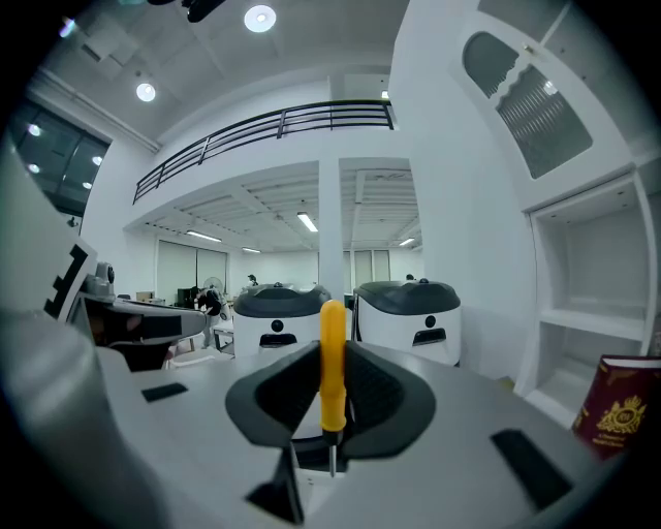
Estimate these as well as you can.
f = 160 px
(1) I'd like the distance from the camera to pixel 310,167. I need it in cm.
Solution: Approximately 165.5 centimeters.
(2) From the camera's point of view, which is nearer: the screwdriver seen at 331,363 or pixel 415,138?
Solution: That would be the screwdriver seen at 331,363.
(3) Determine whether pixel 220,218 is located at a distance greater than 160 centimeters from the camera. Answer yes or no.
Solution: Yes.
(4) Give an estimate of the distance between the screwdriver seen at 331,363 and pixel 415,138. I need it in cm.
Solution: Just about 189.9 centimeters.
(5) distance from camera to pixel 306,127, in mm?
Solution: It's roughly 1826 millimeters from the lens.
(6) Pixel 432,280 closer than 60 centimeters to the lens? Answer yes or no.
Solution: No.
